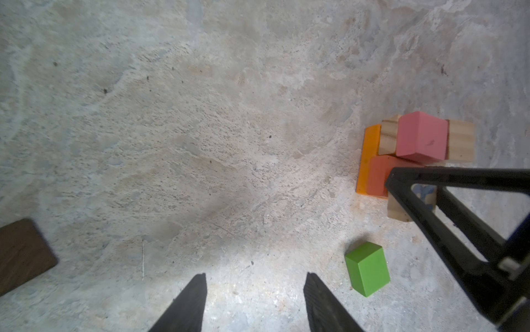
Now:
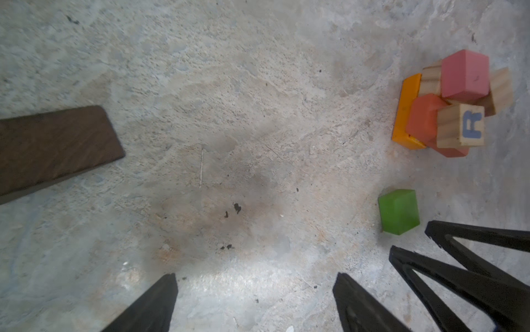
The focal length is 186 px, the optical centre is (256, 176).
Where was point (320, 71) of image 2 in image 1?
[270, 137]
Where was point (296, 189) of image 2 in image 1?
[251, 262]
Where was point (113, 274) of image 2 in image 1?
out of view
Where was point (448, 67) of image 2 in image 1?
[403, 124]
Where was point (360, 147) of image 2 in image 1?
[320, 206]
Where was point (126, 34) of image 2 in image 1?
[52, 139]
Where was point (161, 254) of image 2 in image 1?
out of view
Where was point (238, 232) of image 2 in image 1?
hidden
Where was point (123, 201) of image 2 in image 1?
[60, 308]
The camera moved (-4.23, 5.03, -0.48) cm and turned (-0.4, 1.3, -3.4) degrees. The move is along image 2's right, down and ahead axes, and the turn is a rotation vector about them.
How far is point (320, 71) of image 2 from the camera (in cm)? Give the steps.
Match in image 1: (270, 137)
Lens distortion: small, but non-square pixels can throw off triangulation
Estimated depth ~ 15.1 cm
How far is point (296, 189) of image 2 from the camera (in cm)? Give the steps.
Match in image 1: (251, 262)
Lens distortion: small, but non-square pixels can throw off triangulation
Estimated depth ~ 14.6 cm
